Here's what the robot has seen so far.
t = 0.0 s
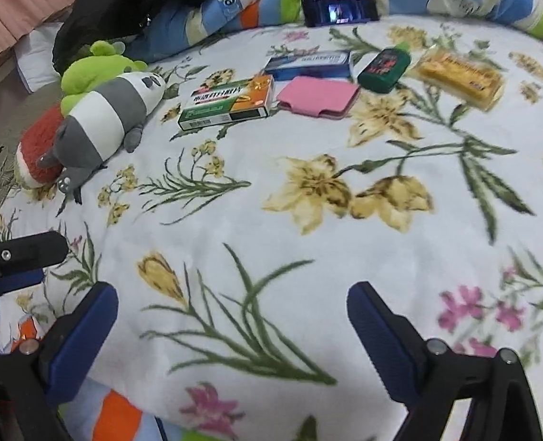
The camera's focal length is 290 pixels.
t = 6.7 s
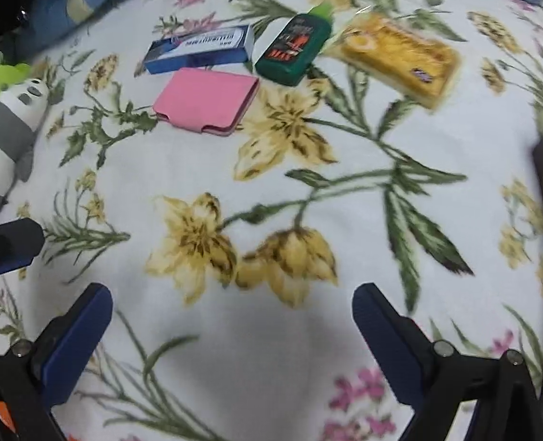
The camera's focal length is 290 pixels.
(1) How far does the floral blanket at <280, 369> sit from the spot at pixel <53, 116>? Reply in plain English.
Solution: 48.5 centimeters or so.
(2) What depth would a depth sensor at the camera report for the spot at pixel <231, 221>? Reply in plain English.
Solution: I'd say 25.3 centimeters.
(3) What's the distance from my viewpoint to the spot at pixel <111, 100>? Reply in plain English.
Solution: The spot at pixel <111, 100> sits about 33.3 centimeters away.
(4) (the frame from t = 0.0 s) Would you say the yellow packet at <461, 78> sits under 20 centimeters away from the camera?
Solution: No.
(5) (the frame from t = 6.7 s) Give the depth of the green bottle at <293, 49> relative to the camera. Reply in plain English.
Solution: Somewhere near 27.2 centimeters.
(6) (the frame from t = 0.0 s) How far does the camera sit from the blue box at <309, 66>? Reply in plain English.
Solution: Around 39.8 centimeters.
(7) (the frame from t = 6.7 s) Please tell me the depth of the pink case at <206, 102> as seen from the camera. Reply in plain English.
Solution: I'd estimate 28.0 centimeters.
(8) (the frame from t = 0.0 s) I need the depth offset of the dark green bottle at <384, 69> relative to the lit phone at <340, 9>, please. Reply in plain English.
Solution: Just about -13.0 centimeters.
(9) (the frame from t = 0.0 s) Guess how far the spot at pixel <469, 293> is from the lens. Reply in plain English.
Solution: Looks like 19.7 centimeters.
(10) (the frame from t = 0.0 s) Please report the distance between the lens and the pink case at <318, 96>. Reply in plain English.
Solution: 36.4 centimeters or so.
